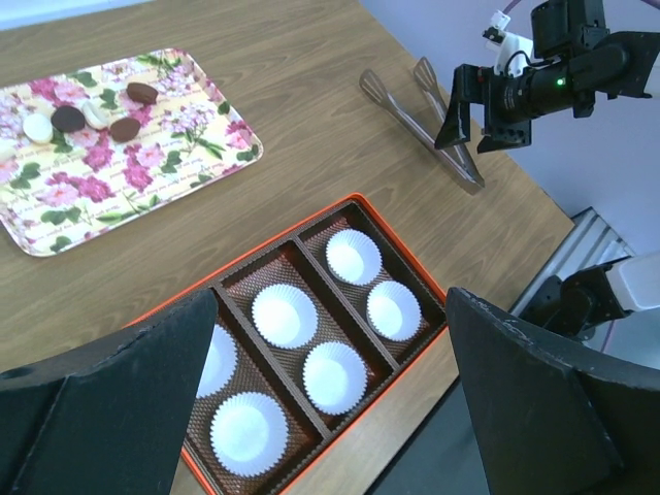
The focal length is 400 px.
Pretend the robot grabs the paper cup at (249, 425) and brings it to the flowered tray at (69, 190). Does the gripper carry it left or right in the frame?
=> left
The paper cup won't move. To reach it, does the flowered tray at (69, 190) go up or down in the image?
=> down
